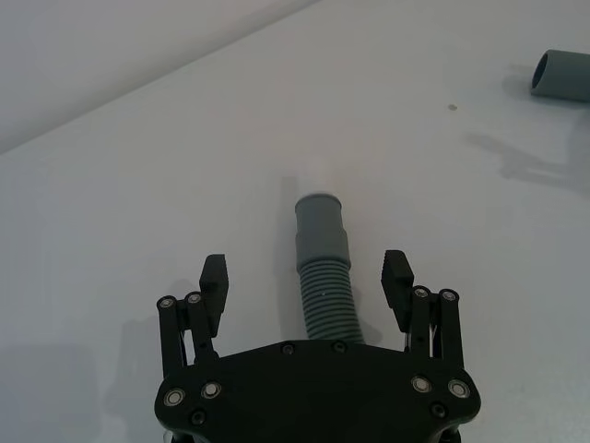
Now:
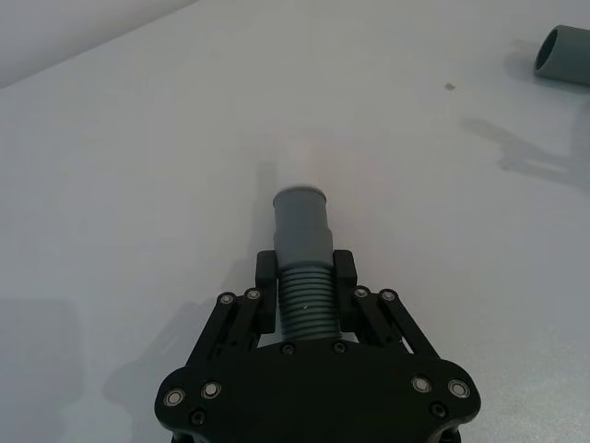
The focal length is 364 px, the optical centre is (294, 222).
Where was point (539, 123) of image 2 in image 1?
[537, 136]
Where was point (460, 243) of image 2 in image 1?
[466, 243]
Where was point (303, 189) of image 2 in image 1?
[321, 196]
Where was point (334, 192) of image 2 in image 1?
[348, 201]
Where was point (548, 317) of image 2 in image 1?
[553, 308]
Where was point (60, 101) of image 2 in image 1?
[105, 133]
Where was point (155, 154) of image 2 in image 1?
[188, 173]
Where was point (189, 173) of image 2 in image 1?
[218, 189]
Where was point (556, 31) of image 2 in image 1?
[546, 55]
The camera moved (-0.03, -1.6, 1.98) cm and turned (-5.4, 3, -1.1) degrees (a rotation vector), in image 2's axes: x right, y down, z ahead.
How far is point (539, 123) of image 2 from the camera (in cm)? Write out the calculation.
In image 1: (537, 136)
Lens distortion: small
With the camera's turn undone = (537, 136) rotated by (5.4, -3, 1.1) degrees = (518, 107)
Shift in x = 518 - 539 = -21 px
Pixels from centre = 518 - 294 = 224 px
Depth = (focal length × move right - pixels from centre × move ahead) / shift = (364 × (-0.03) - 224 × 1.98) / (-21) = (-10.92 - 443.52) / (-21) = -454.44 / (-21) = 21.6 cm
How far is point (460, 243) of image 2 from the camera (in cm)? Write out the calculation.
In image 1: (466, 243)
Lens distortion: small
With the camera's turn undone = (466, 243) rotated by (5.4, -3, 1.1) degrees = (443, 212)
Shift in y = 212 - 243 = -31 px
Pixels from centre = 212 - 222 = -10 px
Depth = (focal length × move down - pixels from centre × move ahead) / shift = (364 × (-1.6) - (-10) × 1.98) / (-31) = (-582.4 - (-19.8)) / (-31) = -562.6 / (-31) = 18.1 cm
